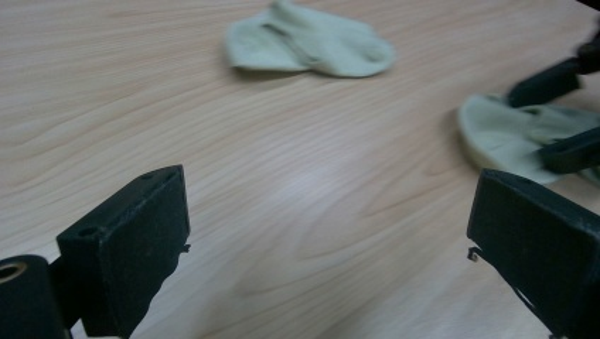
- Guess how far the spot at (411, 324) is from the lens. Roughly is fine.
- About 12 cm from the camera.
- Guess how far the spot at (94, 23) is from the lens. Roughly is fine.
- About 22 cm from the camera.
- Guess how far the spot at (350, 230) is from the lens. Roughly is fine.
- About 14 cm from the camera.
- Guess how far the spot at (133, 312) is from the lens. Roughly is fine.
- About 7 cm from the camera.
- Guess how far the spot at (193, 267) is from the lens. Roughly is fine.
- About 12 cm from the camera.
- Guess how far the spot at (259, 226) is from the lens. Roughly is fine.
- About 14 cm from the camera.
